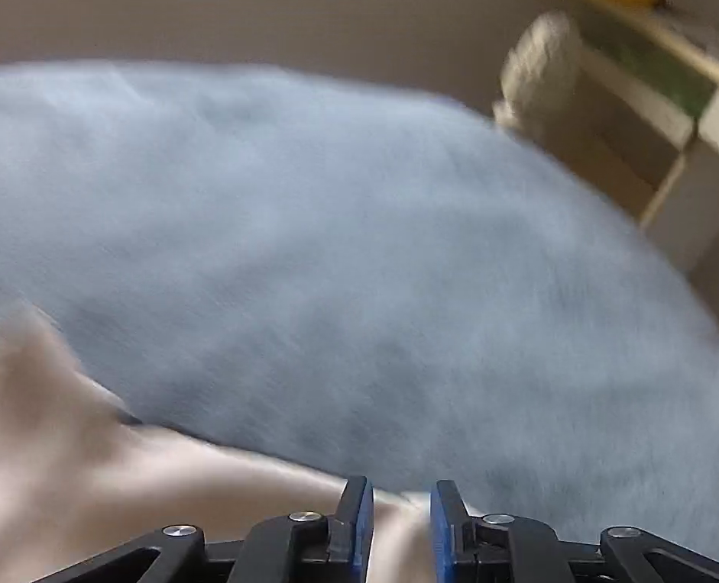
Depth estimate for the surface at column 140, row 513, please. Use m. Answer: 0.17
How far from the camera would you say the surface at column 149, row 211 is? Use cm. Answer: 31
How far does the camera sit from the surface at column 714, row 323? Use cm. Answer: 45
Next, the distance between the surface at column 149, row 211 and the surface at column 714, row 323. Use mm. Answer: 467
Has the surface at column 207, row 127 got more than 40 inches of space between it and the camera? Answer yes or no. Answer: no
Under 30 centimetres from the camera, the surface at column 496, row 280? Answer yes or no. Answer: no
